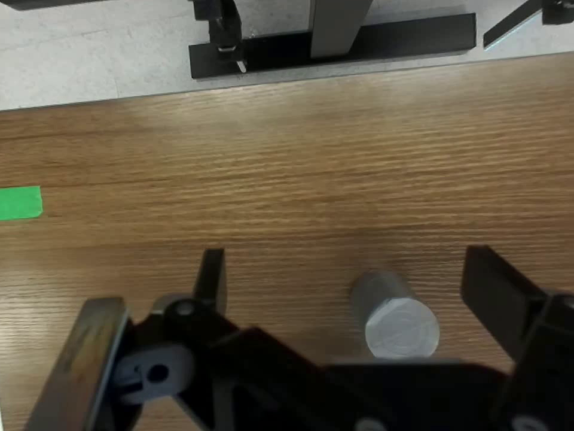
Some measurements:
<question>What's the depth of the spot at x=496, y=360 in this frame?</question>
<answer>0.332 metres from the camera.</answer>
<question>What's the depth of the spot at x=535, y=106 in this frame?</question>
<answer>0.310 metres from the camera.</answer>
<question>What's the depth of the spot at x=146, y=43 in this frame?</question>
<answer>1.031 metres from the camera.</answer>
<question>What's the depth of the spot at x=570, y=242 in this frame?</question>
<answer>0.318 metres from the camera.</answer>
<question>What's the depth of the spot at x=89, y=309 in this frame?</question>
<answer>0.109 metres from the camera.</answer>
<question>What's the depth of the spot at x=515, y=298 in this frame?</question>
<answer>0.131 metres from the camera.</answer>
